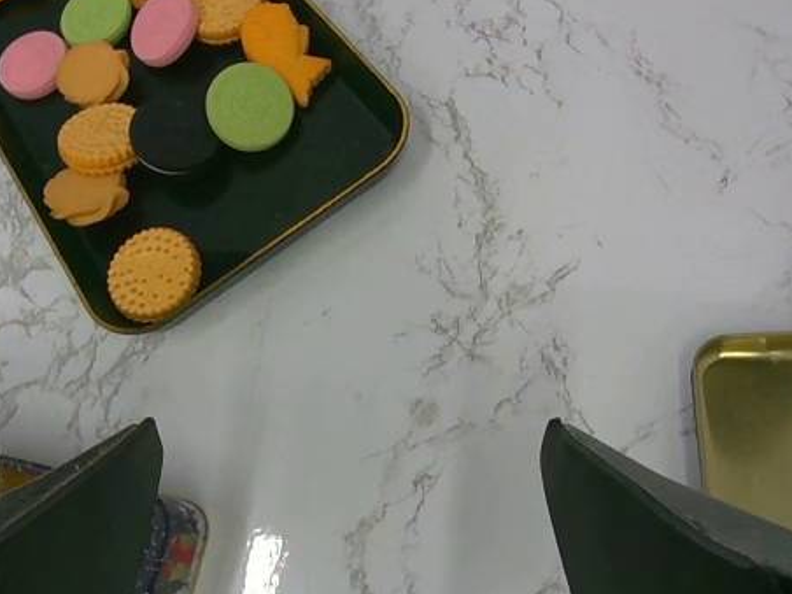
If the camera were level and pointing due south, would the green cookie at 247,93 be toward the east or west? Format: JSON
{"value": "east"}

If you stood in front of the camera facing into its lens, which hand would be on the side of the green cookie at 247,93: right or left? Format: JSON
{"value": "right"}

